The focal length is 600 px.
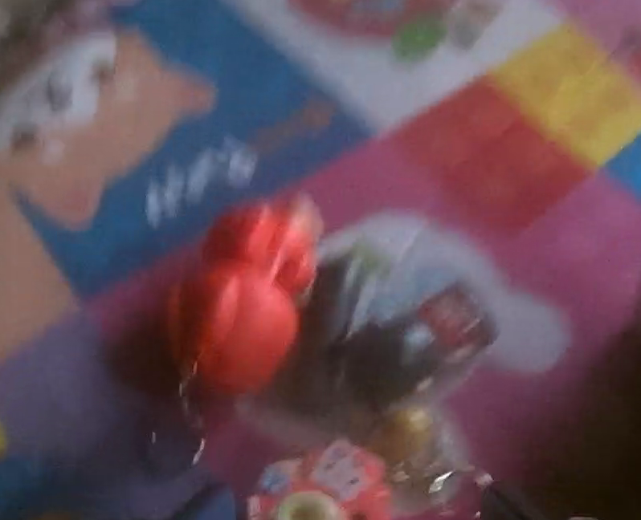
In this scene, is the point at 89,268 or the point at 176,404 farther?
the point at 89,268

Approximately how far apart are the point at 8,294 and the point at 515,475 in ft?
0.755

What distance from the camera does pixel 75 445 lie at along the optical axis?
0.216 meters

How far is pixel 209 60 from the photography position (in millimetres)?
353

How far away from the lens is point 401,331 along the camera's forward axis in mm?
229

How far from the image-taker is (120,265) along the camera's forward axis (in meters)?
0.270

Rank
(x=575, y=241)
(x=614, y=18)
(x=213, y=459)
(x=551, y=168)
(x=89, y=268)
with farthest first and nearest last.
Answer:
(x=614, y=18), (x=551, y=168), (x=575, y=241), (x=89, y=268), (x=213, y=459)

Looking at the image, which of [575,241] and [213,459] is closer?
[213,459]

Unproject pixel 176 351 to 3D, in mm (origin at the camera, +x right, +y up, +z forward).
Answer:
(-54, -33, 217)

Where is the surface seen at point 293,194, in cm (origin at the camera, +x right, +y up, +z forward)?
(-1.4, 3.4, 31.2)

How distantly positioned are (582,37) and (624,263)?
20.0 centimetres

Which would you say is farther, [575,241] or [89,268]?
[575,241]

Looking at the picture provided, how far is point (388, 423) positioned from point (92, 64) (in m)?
0.277

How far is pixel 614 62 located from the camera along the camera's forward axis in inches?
15.49

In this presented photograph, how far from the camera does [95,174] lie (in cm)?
29.5

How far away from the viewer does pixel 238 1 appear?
1.259 ft

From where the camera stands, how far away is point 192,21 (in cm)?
37.0

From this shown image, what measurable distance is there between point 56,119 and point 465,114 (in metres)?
0.241

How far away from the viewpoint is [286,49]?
0.366 metres

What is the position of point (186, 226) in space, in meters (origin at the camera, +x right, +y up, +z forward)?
(-0.065, 0.017, 0.288)

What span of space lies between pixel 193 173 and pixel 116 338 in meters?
0.100

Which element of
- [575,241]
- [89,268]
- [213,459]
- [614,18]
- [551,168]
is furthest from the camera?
[614,18]

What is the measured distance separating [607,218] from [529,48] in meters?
0.142
